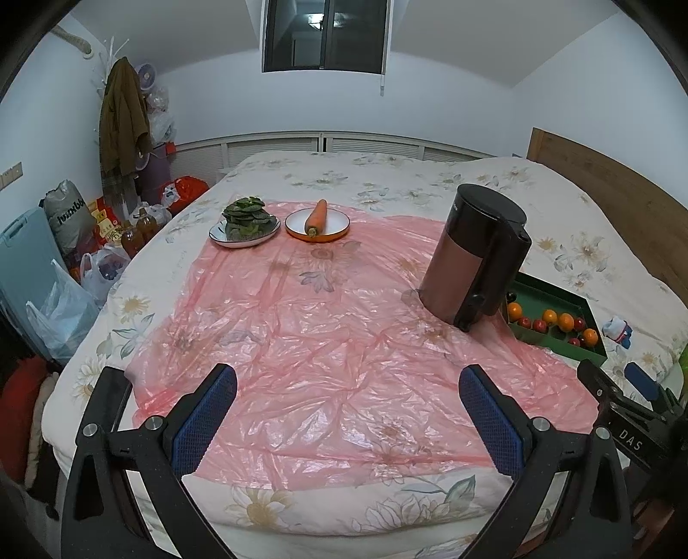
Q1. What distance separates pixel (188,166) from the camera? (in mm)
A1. about 1808 mm

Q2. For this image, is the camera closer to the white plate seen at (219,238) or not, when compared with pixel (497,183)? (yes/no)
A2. yes

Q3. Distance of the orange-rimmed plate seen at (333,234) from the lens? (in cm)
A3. about 63.4 cm

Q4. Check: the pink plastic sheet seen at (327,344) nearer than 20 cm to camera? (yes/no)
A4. no

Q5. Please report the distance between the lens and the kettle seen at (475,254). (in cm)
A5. about 37.4 cm

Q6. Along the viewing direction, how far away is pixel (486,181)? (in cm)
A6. about 107.3 cm

